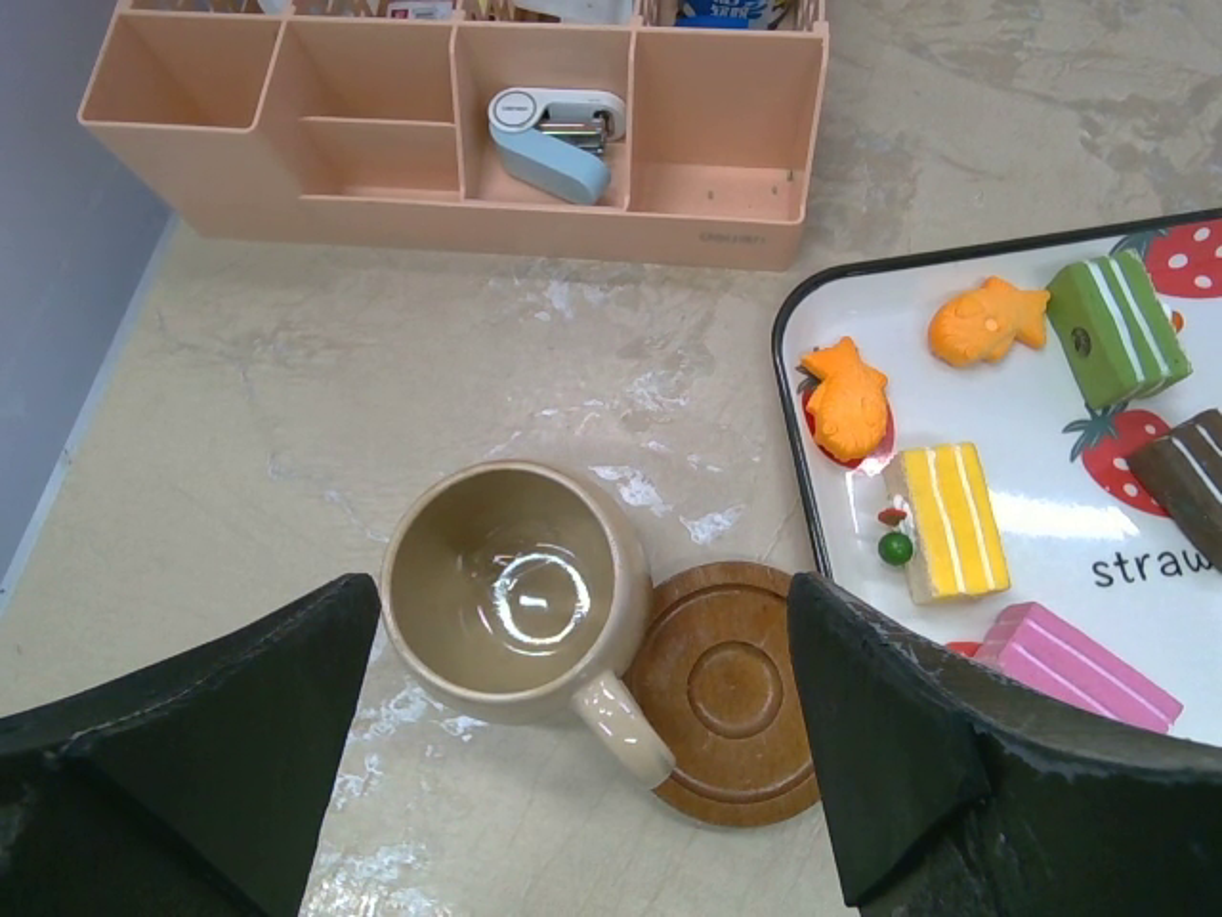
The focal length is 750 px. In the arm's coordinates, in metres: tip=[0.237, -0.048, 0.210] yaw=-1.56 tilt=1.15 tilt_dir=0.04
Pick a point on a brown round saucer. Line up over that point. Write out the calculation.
Brown round saucer: at (711, 677)
Where the gripper would land: (615, 640)
Error right in the picture ≈ 0.037 m
Error up in the picture ≈ -0.009 m
Picture right, in the arm's axes = (cos(yaw), sin(yaw)) = (cos(-1.56), sin(-1.56)) = (0.011, -1.000)
Picture up, in the arm's axes = (-sin(yaw), cos(yaw)) = (1.000, 0.011)
Move = error right * picture right + error up * picture up = 0.037 * (0.011, -1.000) + (-0.009) * (1.000, 0.011) = (-0.009, -0.037) m
New position = tip + move = (0.237, -0.048) + (-0.009, -0.037) = (0.228, -0.085) m
Length of the move = sqrt((-0.009)^2 + (-0.037)^2) = 0.038 m
Already lined up (within 0.02 m)? 0.038 >= 0.02, so no
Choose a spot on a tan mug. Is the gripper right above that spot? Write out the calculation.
Tan mug: at (516, 572)
Where the gripper would land: (615, 640)
Error right in the picture ≈ -0.049 m
Error up in the picture ≈ 0.038 m
Picture right, in the arm's axes = (cos(yaw), sin(yaw)) = (cos(-1.56), sin(-1.56)) = (0.011, -1.000)
Picture up, in the arm's axes = (-sin(yaw), cos(yaw)) = (1.000, 0.011)
Move = error right * picture right + error up * picture up = -0.049 * (0.011, -1.000) + 0.038 * (1.000, 0.011) = (0.037, 0.049) m
New position = tip + move = (0.237, -0.048) + (0.037, 0.049) = (0.274, 0.001) m
Length of the move = sqrt(0.037^2 + 0.049^2) = 0.061 m
Lined up (within 0.02 m)? 0.061 >= 0.02, so no
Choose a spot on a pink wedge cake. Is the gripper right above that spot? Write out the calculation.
Pink wedge cake: at (1033, 648)
Where the gripper would land: (615, 640)
Error right in the picture ≈ 0.163 m
Error up in the picture ≈ -0.001 m
Picture right, in the arm's axes = (cos(yaw), sin(yaw)) = (cos(-1.56), sin(-1.56)) = (0.011, -1.000)
Picture up, in the arm's axes = (-sin(yaw), cos(yaw)) = (1.000, 0.011)
Move = error right * picture right + error up * picture up = 0.163 * (0.011, -1.000) + (-0.001) * (1.000, 0.011) = (0.001, -0.163) m
New position = tip + move = (0.237, -0.048) + (0.001, -0.163) = (0.238, -0.211) m
Length of the move = sqrt(0.001^2 + (-0.163)^2) = 0.163 m
Lined up (within 0.02 m)? 0.163 >= 0.02, so no
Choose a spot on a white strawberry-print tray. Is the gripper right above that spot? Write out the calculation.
White strawberry-print tray: at (1096, 553)
Where the gripper would land: (615, 640)
Error right in the picture ≈ 0.211 m
Error up in the picture ≈ 0.042 m
Picture right, in the arm's axes = (cos(yaw), sin(yaw)) = (cos(-1.56), sin(-1.56)) = (0.011, -1.000)
Picture up, in the arm's axes = (-sin(yaw), cos(yaw)) = (1.000, 0.011)
Move = error right * picture right + error up * picture up = 0.211 * (0.011, -1.000) + 0.042 * (1.000, 0.011) = (0.044, -0.211) m
New position = tip + move = (0.237, -0.048) + (0.044, -0.211) = (0.281, -0.259) m
Length of the move = sqrt(0.044^2 + (-0.211)^2) = 0.216 m
Lined up (within 0.02 m)? 0.216 >= 0.02, so no
